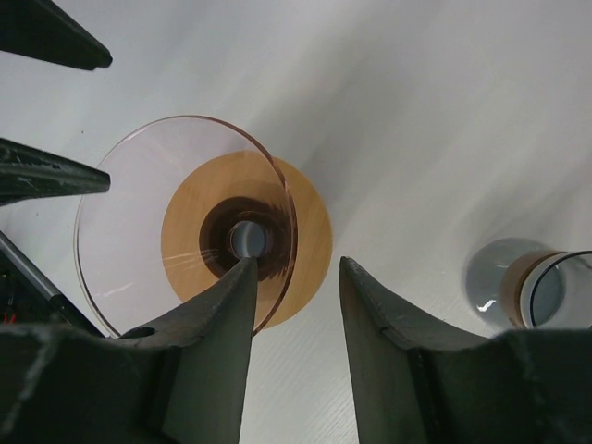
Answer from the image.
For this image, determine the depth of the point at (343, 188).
37.1 cm
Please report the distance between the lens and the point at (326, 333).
36.4 cm
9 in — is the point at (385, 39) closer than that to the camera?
no
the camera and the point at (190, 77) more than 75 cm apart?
no
